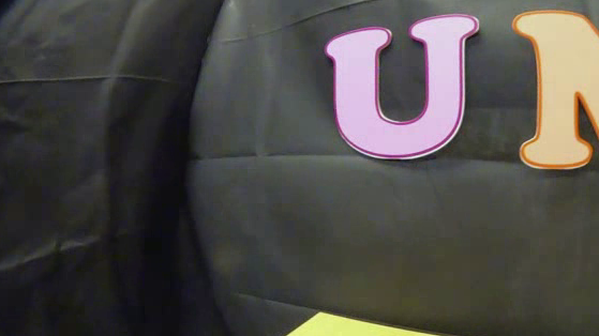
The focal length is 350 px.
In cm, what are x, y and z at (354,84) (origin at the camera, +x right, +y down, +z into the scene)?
(9.6, -19.3, 69.3)

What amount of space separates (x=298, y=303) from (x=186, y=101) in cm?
69.2

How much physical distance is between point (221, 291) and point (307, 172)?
0.522 m

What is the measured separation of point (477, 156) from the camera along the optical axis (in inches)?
21.55

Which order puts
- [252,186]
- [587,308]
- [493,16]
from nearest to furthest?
[587,308], [493,16], [252,186]

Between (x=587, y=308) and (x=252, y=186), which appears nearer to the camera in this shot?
(x=587, y=308)

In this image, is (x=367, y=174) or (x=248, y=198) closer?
(x=367, y=174)

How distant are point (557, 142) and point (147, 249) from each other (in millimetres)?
969

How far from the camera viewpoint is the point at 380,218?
659 millimetres

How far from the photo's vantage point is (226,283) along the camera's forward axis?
0.969 meters

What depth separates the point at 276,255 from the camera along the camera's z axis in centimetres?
83.1

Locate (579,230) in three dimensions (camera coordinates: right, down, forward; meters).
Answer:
(0.449, 0.092, 0.434)

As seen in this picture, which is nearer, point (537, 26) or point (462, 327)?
point (537, 26)

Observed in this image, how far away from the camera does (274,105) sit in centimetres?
81.6

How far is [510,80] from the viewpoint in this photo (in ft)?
1.670

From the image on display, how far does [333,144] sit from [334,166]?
0.050 meters

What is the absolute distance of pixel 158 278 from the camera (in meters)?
0.897

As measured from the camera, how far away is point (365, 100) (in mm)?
676

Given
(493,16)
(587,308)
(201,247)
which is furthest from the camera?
(201,247)

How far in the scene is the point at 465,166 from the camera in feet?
1.837

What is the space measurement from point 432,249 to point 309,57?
1.757 ft

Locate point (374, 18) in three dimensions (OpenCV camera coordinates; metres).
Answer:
(0.118, -0.358, 0.669)

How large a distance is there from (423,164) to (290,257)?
396mm
